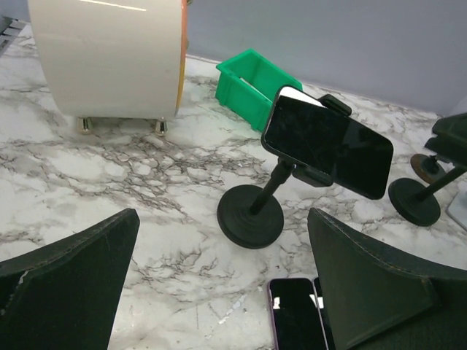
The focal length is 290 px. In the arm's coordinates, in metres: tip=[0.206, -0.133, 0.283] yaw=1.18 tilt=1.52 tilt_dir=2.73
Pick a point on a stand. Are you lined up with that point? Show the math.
Stand: pixel (250, 215)
Going straight down, the gripper lands at: (173, 317)
Error right in the picture ≈ 0.102 m
Error up in the picture ≈ 0.150 m
Picture right, in the arm's axes = (cos(yaw), sin(yaw)) = (cos(1.18), sin(1.18)) = (0.381, 0.925)
Picture up, in the arm's axes = (-sin(yaw), cos(yaw)) = (-0.925, 0.381)
Move = error right × picture right + error up × picture up = 0.102 × (0.381, 0.925) + 0.150 × (-0.925, 0.381) = (-0.100, 0.151) m
New position = tip + move = (0.206, -0.133) + (-0.100, 0.151) = (0.106, 0.018) m
Distance to move = √((-0.100)² + 0.151²) = 0.181 m
Lined up (within 0.02 m)? 0.181 ≥ 0.02, so no
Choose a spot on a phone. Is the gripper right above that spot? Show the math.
Phone: pixel (310, 135)
Going straight down, the gripper lands at: (173, 317)
Error right in the picture ≈ 0.093 m
Error up in the picture ≈ 0.123 m
Picture right, in the arm's axes = (cos(yaw), sin(yaw)) = (cos(1.18), sin(1.18)) = (0.381, 0.925)
Picture up, in the arm's axes = (-sin(yaw), cos(yaw)) = (-0.925, 0.381)
Move = error right × picture right + error up × picture up = 0.093 × (0.381, 0.925) + 0.123 × (-0.925, 0.381) = (-0.078, 0.133) m
New position = tip + move = (0.206, -0.133) + (-0.078, 0.133) = (0.128, 0.000) m
Distance to move = √((-0.078)² + 0.133²) = 0.154 m
Lined up (within 0.02 m)? 0.154 ≥ 0.02, so no
